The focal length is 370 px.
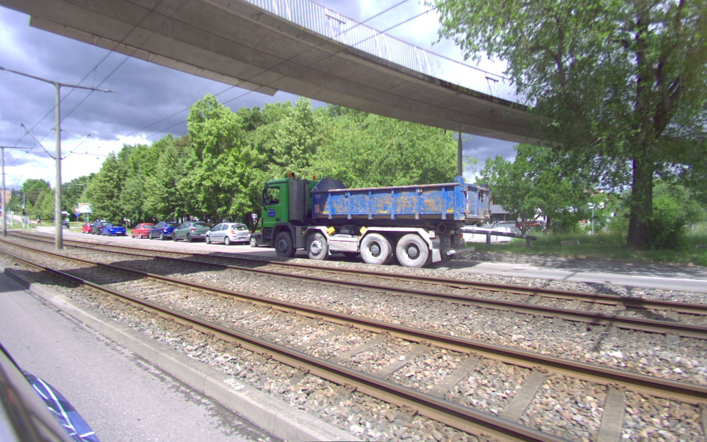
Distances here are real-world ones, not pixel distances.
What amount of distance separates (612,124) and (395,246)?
9949 mm

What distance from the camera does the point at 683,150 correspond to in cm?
1218

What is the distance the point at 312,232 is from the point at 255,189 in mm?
20651

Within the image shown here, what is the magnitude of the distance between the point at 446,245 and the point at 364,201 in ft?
9.92

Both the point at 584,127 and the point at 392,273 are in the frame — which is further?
the point at 584,127

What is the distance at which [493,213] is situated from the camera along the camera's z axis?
34.8ft

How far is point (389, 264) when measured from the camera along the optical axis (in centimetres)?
1051

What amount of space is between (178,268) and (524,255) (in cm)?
1239

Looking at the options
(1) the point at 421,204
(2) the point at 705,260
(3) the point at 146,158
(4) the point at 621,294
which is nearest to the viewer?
(4) the point at 621,294

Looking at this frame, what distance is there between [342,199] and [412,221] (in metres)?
2.48

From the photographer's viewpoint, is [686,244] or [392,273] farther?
[686,244]

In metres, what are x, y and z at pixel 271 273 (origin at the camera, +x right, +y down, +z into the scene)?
(-2.10, 1.43, 10.12)

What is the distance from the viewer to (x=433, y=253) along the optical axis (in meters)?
10.9

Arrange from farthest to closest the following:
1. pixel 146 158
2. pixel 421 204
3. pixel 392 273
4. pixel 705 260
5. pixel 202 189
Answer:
1. pixel 146 158
2. pixel 202 189
3. pixel 705 260
4. pixel 421 204
5. pixel 392 273

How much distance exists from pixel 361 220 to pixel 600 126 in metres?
10.5

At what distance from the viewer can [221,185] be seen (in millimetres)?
30300

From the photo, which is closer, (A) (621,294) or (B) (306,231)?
(A) (621,294)

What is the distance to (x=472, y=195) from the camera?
10039 mm

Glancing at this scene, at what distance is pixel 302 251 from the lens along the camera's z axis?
13.8 metres

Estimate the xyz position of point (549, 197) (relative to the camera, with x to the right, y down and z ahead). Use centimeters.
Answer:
(858, -91, 1563)

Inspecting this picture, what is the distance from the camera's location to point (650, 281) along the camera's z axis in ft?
26.8

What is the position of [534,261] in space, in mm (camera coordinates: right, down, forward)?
(6686, 1461, 13155)

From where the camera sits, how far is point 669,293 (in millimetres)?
6286
